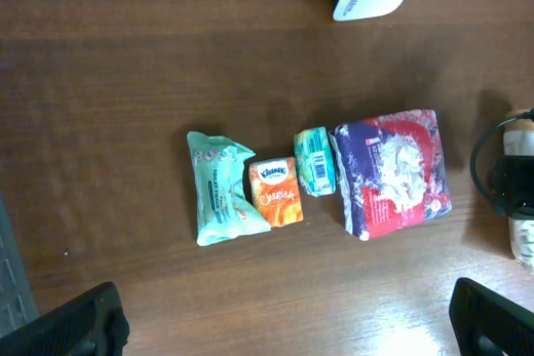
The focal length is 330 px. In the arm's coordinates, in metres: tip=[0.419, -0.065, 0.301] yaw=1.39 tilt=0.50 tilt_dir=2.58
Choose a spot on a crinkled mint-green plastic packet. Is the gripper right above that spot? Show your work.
Crinkled mint-green plastic packet: pixel (231, 220)
Where the gripper would land: (237, 213)
Gap right in the image ≈ -0.007 m
Gap up in the image ≈ -0.007 m
Image right, in the arm's axes = (cos(yaw), sin(yaw)) = (cos(1.39), sin(1.39)) = (0.180, 0.984)
Image up, in the arm's axes = (-sin(yaw), cos(yaw)) = (-0.984, 0.180)
Move = gap right × image right + gap up × image up = -0.007 × (0.180, 0.984) + (-0.007) × (-0.984, 0.180) = (0.006, -0.008) m
New position = tip + move = (0.419, -0.065) + (0.006, -0.008) = (0.425, -0.073) m
Distance to move = √(0.006² + (-0.008)²) = 0.010 m
Lined up (within 0.02 m)? 0.010 < 0.02, so yes
